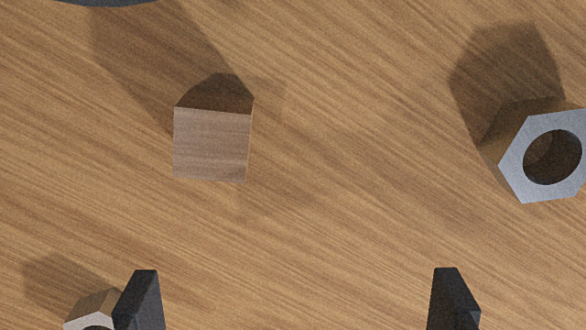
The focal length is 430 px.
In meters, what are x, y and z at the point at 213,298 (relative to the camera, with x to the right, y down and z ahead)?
(-0.040, 0.067, 0.220)

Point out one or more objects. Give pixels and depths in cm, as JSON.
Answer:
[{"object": "block", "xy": [211, 137], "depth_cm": 15.9}, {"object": "nut", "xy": [92, 312], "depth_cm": 20.0}]

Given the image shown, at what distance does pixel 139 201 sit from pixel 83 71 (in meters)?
0.061

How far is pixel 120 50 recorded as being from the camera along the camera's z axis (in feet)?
0.566

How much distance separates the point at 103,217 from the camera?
0.657ft

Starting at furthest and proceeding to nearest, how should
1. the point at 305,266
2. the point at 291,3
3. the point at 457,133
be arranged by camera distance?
the point at 305,266, the point at 457,133, the point at 291,3

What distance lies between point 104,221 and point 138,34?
0.087 m

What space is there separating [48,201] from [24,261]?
0.120ft

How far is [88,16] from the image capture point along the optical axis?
0.167 metres

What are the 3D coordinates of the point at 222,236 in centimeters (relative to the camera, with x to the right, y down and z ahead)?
(-3.3, 3.4, 20.7)

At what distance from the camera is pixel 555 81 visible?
0.184m

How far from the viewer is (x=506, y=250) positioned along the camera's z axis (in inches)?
8.50

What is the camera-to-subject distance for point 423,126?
0.622 feet

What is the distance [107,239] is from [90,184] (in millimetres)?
29

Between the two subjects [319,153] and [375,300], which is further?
[375,300]

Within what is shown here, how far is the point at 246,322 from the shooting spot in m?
0.226

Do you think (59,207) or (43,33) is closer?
(43,33)

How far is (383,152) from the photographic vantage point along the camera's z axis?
0.194m
